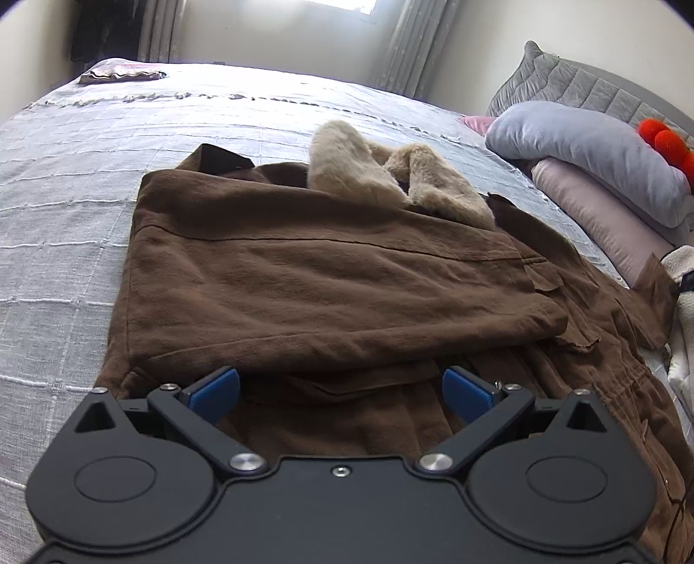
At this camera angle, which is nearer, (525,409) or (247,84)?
(525,409)

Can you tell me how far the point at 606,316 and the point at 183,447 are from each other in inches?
20.46

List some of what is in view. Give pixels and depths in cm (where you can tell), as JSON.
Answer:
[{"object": "tan fur collar", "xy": [372, 173], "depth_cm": 37.3}, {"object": "grey bedspread", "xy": [65, 196]}, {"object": "grey pillow", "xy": [586, 148], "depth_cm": 64.8}, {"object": "brown coat", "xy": [303, 281], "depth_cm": 23.8}, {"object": "folded cloth", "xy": [121, 74], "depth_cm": 68.3}, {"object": "pink pillow", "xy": [598, 212], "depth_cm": 66.7}]

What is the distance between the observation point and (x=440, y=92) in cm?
218.4

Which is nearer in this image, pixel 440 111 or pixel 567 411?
pixel 567 411

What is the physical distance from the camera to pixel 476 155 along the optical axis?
87.1 centimetres

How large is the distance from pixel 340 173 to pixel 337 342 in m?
0.220

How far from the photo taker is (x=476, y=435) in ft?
0.231

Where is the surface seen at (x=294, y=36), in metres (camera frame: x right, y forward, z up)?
(-0.334, 1.790, 1.875)

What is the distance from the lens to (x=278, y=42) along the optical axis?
179.2 cm

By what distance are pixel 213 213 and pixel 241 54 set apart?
2329mm

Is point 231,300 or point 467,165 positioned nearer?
point 231,300

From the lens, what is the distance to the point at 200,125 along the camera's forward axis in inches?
19.14

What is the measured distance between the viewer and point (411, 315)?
239 mm

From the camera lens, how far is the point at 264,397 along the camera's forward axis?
176mm

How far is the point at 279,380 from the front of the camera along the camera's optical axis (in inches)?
7.11

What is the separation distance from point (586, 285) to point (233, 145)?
59.0 centimetres

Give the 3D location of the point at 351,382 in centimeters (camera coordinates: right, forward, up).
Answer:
(0.7, 19.6, -5.5)
